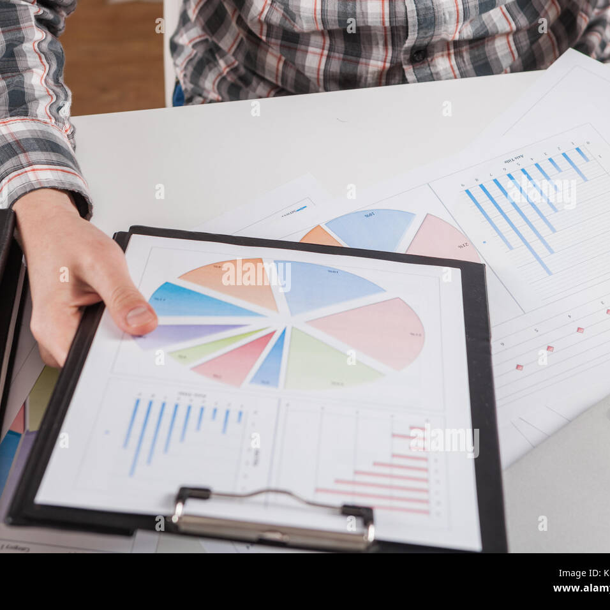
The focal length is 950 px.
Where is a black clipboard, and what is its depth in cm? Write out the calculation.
Pixel: (272, 533)
Endpoints: (23, 471), (492, 404)
Size in the image = √((492 − 23)² + (471 − 404)²) = 474 px
Actual size ≈ 23.3 cm
Depth = focal length × actual size / size in the image = 950 × 23.3 / 474 = 46.7 cm
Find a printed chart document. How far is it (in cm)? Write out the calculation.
Pixel: (279, 392)
Endpoints: (73, 392), (468, 396)
Size in the image = √((468 − 73)² + (396 − 392)²) = 395 px
Actual size ≈ 20.6 cm
Depth = focal length × actual size / size in the image = 950 × 20.6 / 395 = 49.5 cm
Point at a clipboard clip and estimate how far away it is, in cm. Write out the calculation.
Pixel: (273, 529)
Endpoints: (173, 513), (372, 535)
Size in the image = √((372 − 173)² + (535 − 513)²) = 200 px
Actual size ≈ 9.5 cm
Depth = focal length × actual size / size in the image = 950 × 9.5 / 200 = 45.1 cm
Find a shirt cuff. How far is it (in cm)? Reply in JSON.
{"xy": [23, 162], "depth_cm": 61.0}
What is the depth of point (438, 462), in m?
0.473
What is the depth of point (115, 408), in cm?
48.9
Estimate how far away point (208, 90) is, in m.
0.805
